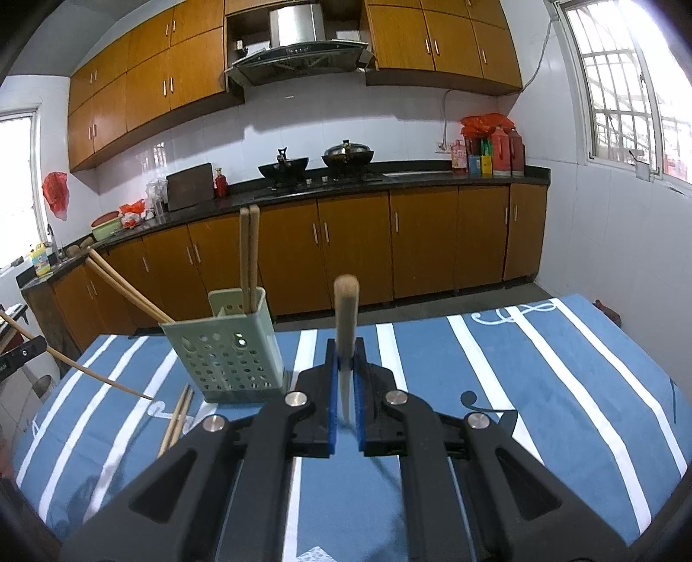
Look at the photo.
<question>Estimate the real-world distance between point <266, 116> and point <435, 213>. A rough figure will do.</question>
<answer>~1.3 metres.</answer>
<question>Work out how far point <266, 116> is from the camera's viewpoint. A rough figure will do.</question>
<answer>~1.6 metres.</answer>
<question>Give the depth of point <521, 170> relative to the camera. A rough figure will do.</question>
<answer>~1.5 metres.</answer>
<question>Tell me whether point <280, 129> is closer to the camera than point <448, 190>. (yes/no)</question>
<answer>No.</answer>
